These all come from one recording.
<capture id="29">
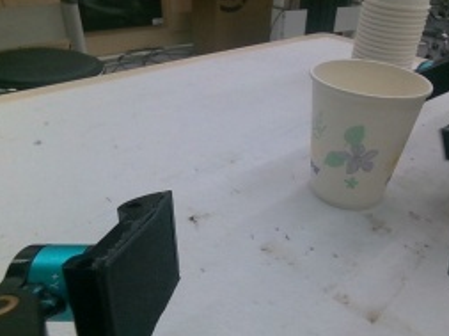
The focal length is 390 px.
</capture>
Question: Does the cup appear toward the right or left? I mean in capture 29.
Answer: right

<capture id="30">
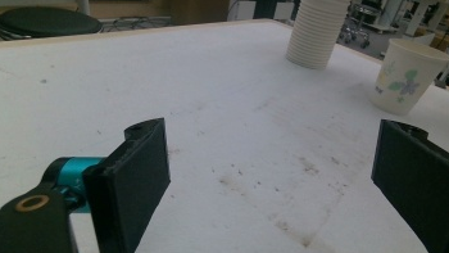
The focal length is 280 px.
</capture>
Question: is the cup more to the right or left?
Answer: right

